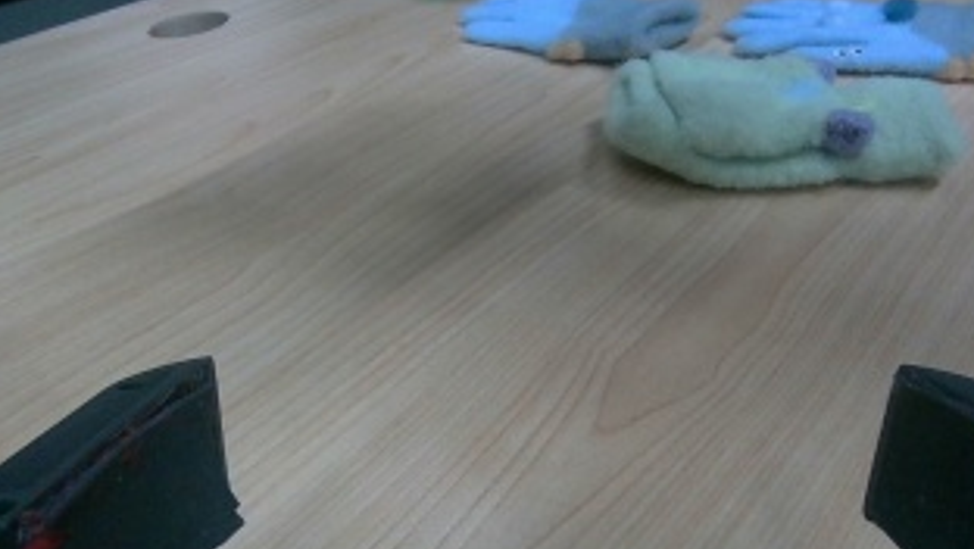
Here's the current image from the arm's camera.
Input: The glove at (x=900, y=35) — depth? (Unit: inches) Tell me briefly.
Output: Measured from the camera, the glove at (x=900, y=35) is 11.8 inches away.
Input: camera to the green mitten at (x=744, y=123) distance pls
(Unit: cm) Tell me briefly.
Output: The green mitten at (x=744, y=123) lies at roughly 22.2 centimeters from the camera.
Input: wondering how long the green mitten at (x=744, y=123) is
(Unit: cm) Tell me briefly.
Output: Measured along its longest side, the green mitten at (x=744, y=123) is about 11.6 centimeters.
